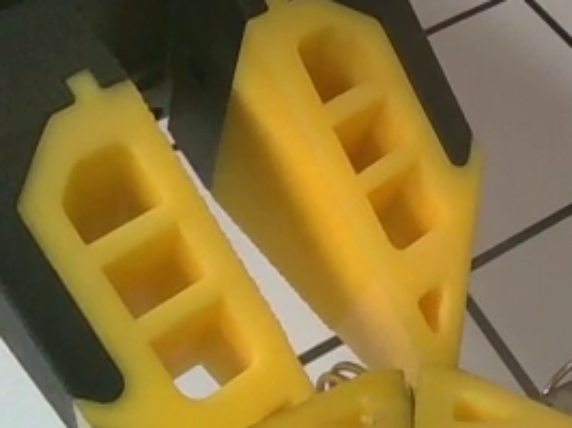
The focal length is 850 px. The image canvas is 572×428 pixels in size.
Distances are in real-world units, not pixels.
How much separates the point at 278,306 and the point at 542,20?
0.535 ft

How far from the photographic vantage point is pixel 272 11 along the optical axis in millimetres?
120

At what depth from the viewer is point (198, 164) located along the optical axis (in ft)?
0.54

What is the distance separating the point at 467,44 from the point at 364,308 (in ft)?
0.77

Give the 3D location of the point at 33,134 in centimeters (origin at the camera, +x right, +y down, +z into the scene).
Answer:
(-3.0, -1.0, 10.7)

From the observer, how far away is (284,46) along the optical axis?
120 millimetres

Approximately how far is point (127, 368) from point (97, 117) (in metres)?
0.03

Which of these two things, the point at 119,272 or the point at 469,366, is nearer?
the point at 119,272

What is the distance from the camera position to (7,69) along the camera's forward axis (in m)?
0.11

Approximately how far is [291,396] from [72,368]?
26 millimetres

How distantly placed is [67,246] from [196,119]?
5.4 cm

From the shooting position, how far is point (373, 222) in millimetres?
120

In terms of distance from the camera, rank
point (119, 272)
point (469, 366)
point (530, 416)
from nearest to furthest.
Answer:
point (530, 416)
point (119, 272)
point (469, 366)

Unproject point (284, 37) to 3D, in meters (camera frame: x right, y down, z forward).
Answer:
(0.000, -0.025, 0.120)

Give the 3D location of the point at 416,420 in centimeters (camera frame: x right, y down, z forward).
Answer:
(1.2, 1.9, 7.9)

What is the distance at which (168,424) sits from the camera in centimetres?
10.5

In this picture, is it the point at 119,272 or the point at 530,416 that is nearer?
the point at 530,416

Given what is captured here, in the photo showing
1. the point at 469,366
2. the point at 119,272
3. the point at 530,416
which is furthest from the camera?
the point at 469,366

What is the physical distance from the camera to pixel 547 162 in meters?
0.30

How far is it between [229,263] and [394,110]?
0.111 feet

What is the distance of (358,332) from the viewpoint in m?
0.13

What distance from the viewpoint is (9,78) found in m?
0.11
